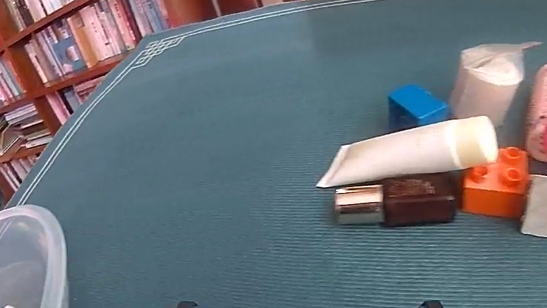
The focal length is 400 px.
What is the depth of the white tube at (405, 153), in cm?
20.4
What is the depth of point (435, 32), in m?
0.340
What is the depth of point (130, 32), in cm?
112.0
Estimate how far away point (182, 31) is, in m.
0.541
